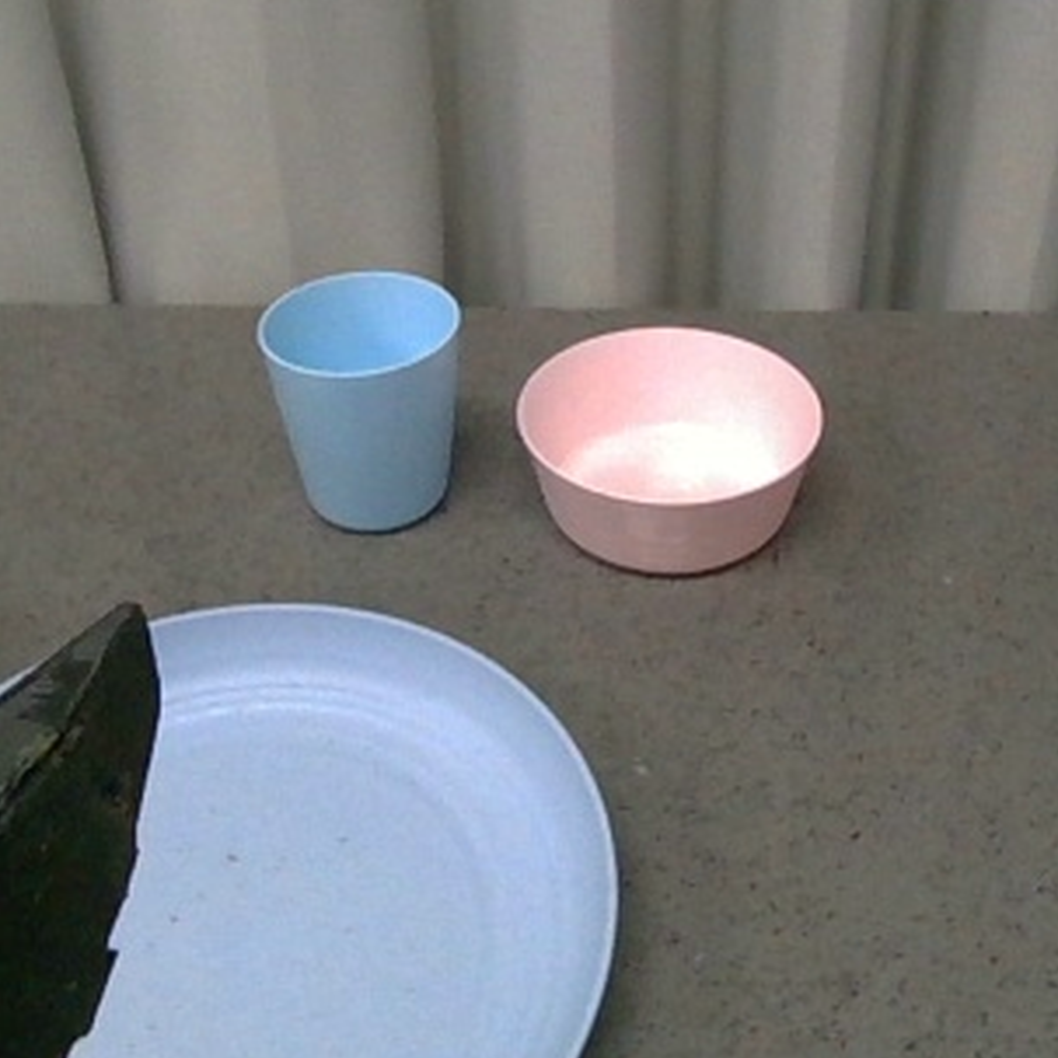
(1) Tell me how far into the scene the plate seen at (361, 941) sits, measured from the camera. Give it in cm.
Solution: ~38.6 cm.
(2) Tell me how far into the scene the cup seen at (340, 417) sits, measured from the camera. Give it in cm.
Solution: ~51.6 cm.
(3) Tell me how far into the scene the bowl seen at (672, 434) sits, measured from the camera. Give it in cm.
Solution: ~60.1 cm.
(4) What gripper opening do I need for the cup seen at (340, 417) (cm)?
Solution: ~6.7 cm.
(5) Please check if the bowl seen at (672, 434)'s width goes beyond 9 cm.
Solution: Yes.
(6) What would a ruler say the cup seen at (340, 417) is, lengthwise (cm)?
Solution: ~10.5 cm.
